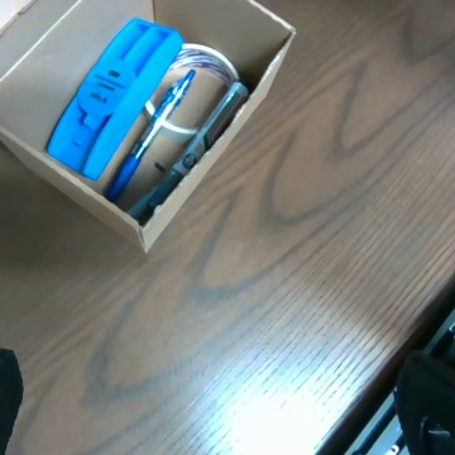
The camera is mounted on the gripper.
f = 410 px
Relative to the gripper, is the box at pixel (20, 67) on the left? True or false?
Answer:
True.
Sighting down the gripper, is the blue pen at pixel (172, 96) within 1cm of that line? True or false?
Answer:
False.
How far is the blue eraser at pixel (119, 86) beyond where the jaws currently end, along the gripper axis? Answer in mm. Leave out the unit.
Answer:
284
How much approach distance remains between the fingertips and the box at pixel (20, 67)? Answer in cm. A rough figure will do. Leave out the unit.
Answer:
22
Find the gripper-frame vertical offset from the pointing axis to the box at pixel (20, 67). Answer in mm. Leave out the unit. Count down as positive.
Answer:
-49
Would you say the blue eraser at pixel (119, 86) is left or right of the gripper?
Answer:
left
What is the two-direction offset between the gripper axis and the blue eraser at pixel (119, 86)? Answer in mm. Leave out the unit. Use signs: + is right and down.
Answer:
(-71, -29)
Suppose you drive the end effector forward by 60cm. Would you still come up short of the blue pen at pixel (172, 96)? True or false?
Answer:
False.
